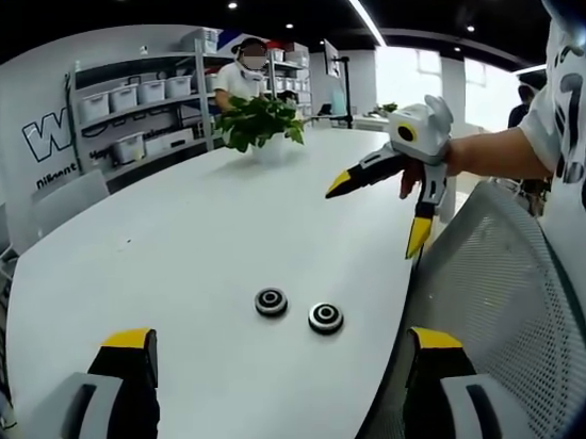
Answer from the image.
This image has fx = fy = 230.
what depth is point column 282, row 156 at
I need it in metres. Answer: Around 1.029 metres
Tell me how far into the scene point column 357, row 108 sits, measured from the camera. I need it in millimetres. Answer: Around 5009 millimetres
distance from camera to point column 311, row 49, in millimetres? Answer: Around 4693 millimetres
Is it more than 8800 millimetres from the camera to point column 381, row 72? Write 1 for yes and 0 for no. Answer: 0
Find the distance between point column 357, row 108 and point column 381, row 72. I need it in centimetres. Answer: Around 117.2 centimetres
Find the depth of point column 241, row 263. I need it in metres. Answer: Around 0.378 metres
